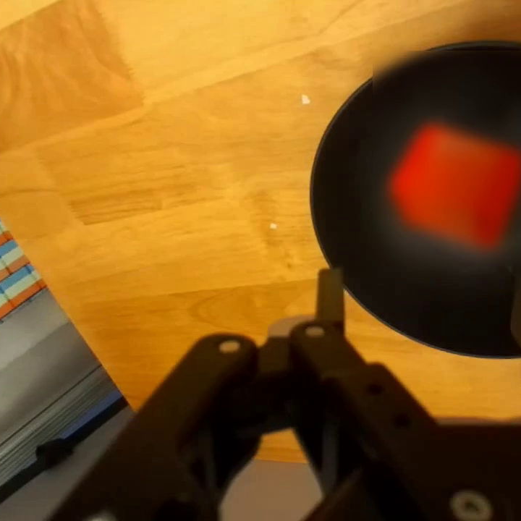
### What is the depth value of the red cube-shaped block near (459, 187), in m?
0.299 meters

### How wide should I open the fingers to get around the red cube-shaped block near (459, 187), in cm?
7.0 centimeters

